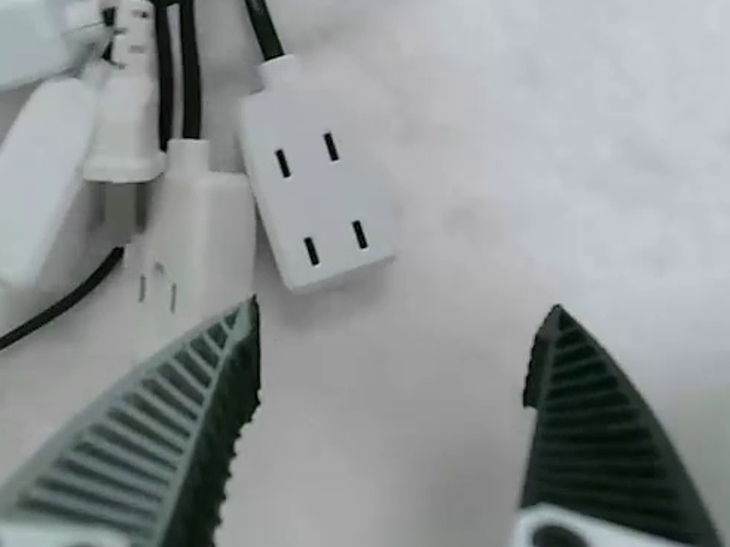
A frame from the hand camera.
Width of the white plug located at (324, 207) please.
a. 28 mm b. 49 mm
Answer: a
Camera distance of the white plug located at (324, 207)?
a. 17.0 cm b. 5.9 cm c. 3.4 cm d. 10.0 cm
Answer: a
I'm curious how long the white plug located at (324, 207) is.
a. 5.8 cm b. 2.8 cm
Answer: a
